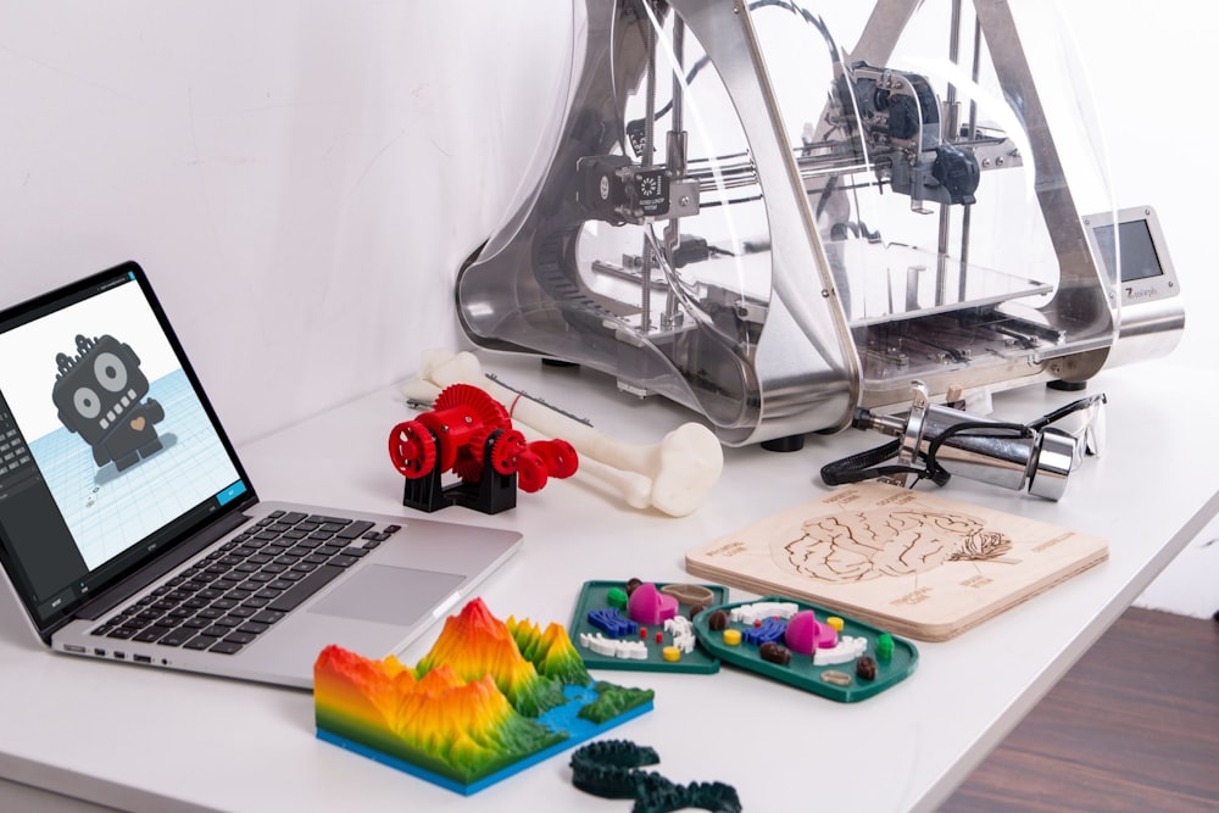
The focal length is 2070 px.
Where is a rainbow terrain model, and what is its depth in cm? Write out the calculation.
Pixel: (469, 701)
Edges: (316, 708), (650, 694)
Span in pixels = sqrt((650 - 316)^2 + (708 - 694)^2) = 334 px
Physical span ≈ 22.1 cm
Depth = focal length * physical span / span in pixels = 2070 * 22.1 / 334 = 137.0 cm
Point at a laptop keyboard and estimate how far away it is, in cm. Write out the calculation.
Pixel: (248, 582)
Edges: (94, 633), (396, 525)
Span in pixels = sqrt((396 - 94)^2 + (633 - 525)^2) = 321 px
Physical span ≈ 24.3 cm
Depth = focal length * physical span / span in pixels = 2070 * 24.3 / 321 = 156.7 cm
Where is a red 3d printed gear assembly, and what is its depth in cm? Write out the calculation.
Pixel: (472, 455)
Edges: (389, 447), (577, 465)
Span in pixels = sqrt((577 - 389)^2 + (465 - 447)^2) = 189 px
Physical span ≈ 15.9 cm
Depth = focal length * physical span / span in pixels = 2070 * 15.9 / 189 = 174.1 cm
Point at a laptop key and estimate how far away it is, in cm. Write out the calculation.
Pixel: (305, 588)
Edges: (268, 608), (340, 567)
Span in pixels = sqrt((340 - 268)^2 + (608 - 567)^2) = 83 px
Physical span ≈ 6.3 cm
Depth = focal length * physical span / span in pixels = 2070 * 6.3 / 83 = 157.1 cm
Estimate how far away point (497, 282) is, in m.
2.177
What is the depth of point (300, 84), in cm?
197.3
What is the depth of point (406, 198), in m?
2.158
